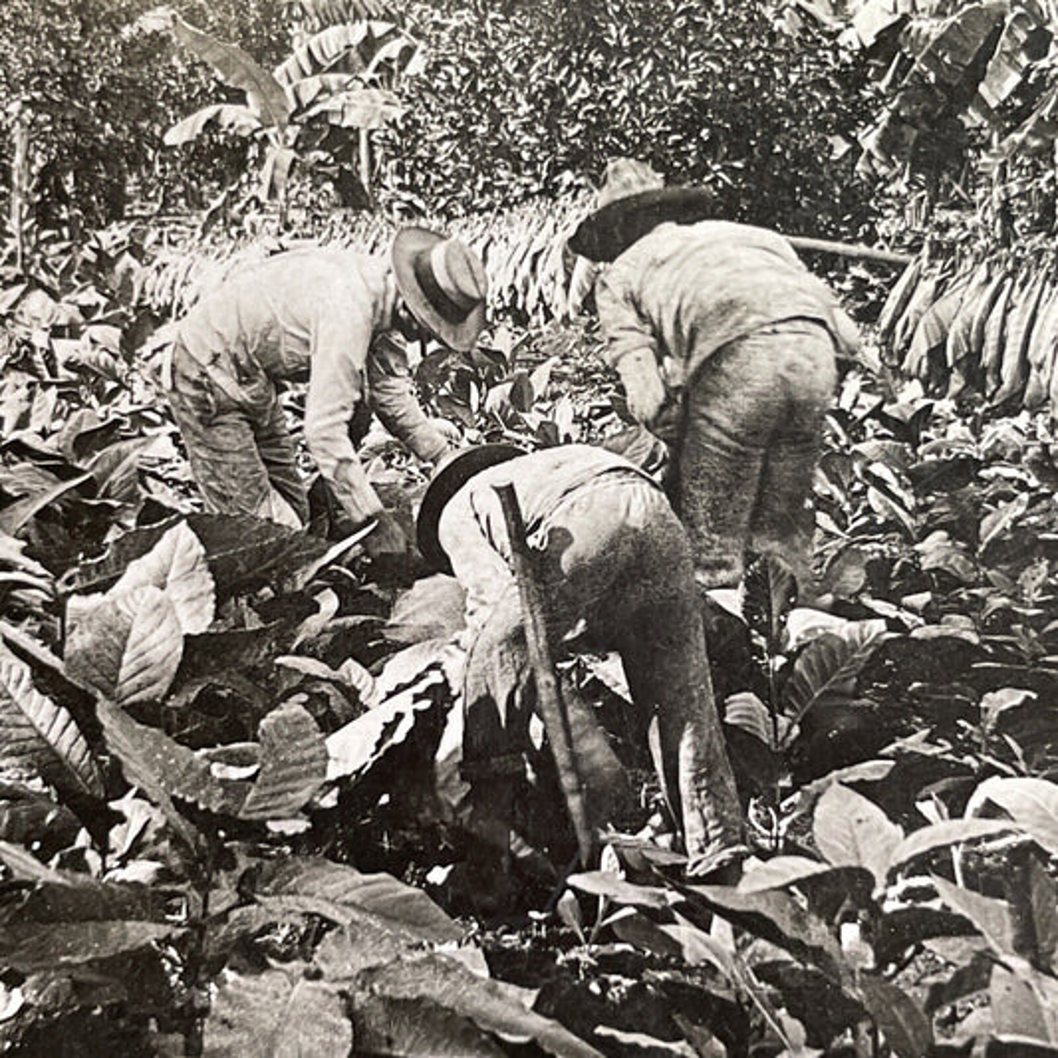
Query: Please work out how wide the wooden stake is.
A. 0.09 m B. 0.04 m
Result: B.
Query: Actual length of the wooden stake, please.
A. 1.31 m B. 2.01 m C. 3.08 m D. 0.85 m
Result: D.
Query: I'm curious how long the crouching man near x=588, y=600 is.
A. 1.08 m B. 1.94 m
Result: A.
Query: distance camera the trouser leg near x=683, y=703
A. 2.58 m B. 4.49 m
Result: B.
